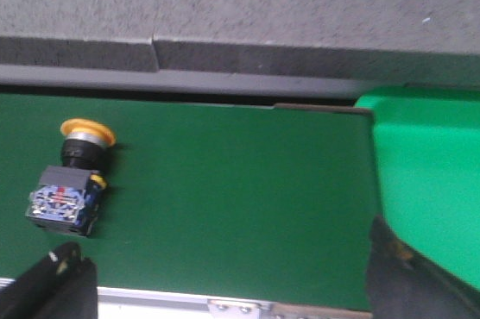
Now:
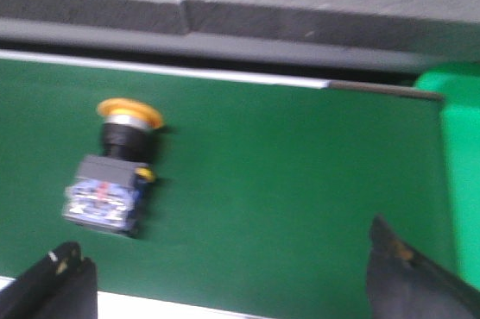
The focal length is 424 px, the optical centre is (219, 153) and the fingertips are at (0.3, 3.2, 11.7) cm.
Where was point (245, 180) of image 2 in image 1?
[193, 186]
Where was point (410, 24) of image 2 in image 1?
[342, 54]
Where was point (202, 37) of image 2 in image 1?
[171, 73]
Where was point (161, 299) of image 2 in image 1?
[114, 286]
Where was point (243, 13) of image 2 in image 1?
[204, 50]
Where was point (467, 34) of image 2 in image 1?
[390, 60]
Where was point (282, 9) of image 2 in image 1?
[236, 45]
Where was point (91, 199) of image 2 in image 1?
[50, 201]
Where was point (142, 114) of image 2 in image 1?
[98, 132]
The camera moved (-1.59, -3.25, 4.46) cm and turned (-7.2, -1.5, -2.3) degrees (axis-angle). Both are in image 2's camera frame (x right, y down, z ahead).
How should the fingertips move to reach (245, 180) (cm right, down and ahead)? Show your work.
Match in image 1: (193, 186)
Lens distortion: small
With the camera's turn undone = (193, 186) rotated by (7.2, 1.5, 2.3) degrees = (204, 132)
Disparity in y = 132 - 180 = -48 px
Pixels from centre = 132 - 153 = -21 px
Depth = (focal length * move down - pixels from centre * move ahead) / disparity = (424 * (-3.25) - (-21) * 4.46) / (-48) = (-1378 - (-93.66)) / (-48) = -1284.34 / (-48) = 26.8 cm
Right of the camera = (x - centre x) * depth / focal length = (245 - 219) * 26.8 / 424 = 1.6 cm
Down from the camera = (y - centre y) * depth / focal length = (180 - 153) * 26.8 / 424 = 1.7 cm
Offset = (right, down, depth) - fingertips = (1.6, 1.7, 26.8) - (0.3, 3.2, 11.7) = (1.3, -1.5, 15.1) cm
Between the fingers? no
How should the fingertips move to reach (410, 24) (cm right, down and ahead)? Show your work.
Match in image 1: (342, 54)
Lens distortion: small
With the camera's turn undone = (342, 54) rotated by (7.2, 1.5, 2.3) degrees = (364, 0)
Disparity in x = 364 - 410 = -46 px
Pixels from centre = 364 - 219 = 145 px
Depth = (focal length * move right - pixels from centre * move ahead) / disparity = (424 * (-1.59) - 145 * 4.46) / (-46) = (-674.16 - 646.7) / (-46) = -1320.86 / (-46) = 28.7 cm
Right of the camera ~ 12.8 cm
Down from the camera ~ -8.6 cm
Offset = (right, down, depth) - fingertips = (12.8, -8.6, 28.7) - (0.3, 3.2, 11.7) = (12.5, -11.8, 17.0) cm
Between the fingers? no
